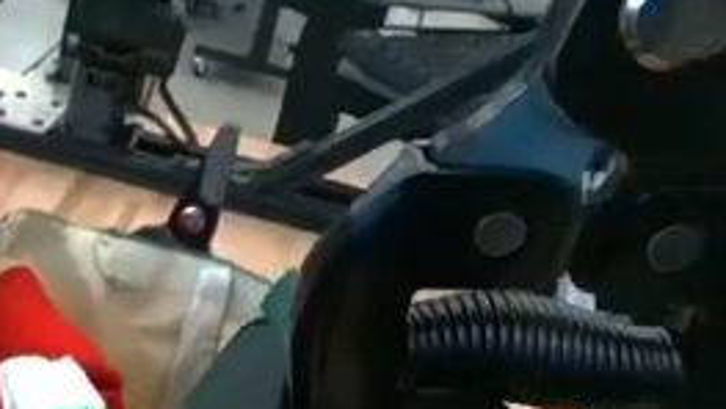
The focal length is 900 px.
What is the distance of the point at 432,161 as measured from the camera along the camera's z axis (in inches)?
3.50

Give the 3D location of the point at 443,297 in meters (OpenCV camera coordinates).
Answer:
(0.008, 0.009, 0.093)

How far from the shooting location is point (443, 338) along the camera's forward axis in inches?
3.48

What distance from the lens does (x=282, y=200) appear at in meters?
0.702

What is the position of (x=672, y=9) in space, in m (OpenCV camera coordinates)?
(0.028, -0.018, 0.086)

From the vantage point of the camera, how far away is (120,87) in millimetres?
666

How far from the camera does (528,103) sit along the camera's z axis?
0.092 metres

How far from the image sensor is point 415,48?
3.171ft

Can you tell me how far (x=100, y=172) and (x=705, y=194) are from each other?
0.628m

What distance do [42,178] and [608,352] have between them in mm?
612

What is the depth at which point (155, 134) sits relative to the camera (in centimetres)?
72.1

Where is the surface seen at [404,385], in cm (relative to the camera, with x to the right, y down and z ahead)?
(0.4, 1.8, 8.9)

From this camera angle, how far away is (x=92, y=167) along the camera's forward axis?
2.214 feet

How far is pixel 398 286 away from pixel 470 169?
0.52 inches

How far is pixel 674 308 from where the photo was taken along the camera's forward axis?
0.099 metres

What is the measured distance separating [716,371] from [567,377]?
0.020 metres
